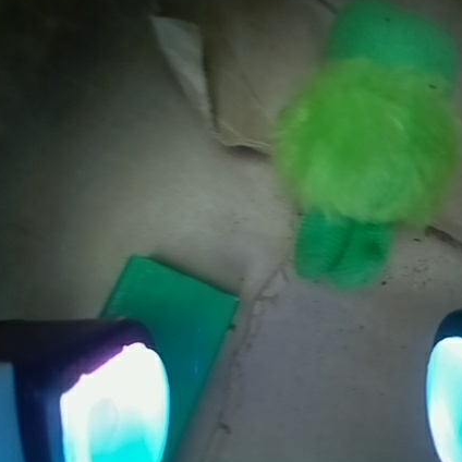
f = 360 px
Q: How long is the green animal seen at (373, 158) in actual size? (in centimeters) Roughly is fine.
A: I'd say 7 centimeters.
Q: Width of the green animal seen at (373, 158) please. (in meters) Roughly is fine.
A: Around 0.04 meters across.
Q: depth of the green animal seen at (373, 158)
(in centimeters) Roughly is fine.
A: Approximately 8 centimeters.
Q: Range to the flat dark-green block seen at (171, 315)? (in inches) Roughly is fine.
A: Its depth is about 3 inches.
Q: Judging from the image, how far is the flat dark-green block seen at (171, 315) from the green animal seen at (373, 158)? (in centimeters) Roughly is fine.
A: I'd say 6 centimeters.
